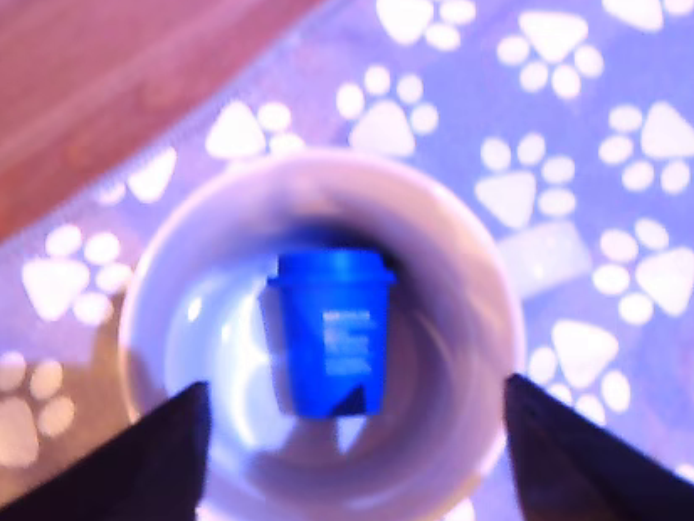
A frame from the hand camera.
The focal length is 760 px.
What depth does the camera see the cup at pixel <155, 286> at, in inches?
approx. 6.2 inches
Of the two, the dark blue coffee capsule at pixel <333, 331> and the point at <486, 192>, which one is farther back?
the point at <486, 192>
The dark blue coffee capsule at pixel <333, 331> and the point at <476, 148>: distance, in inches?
approx. 3.4 inches
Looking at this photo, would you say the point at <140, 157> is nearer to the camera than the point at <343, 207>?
no
